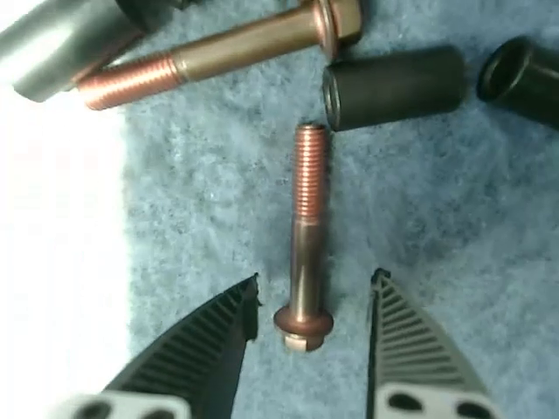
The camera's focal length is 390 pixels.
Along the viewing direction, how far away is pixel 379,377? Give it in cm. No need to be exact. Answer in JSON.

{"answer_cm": 8}

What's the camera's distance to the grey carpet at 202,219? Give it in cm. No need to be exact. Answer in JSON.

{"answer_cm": 13}

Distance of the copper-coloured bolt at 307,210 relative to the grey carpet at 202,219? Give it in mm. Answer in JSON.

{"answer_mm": 35}

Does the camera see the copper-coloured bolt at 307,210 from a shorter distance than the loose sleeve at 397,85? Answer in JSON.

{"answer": false}

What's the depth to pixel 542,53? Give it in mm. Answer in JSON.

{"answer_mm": 102}

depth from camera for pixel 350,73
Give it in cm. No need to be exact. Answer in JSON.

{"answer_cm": 10}

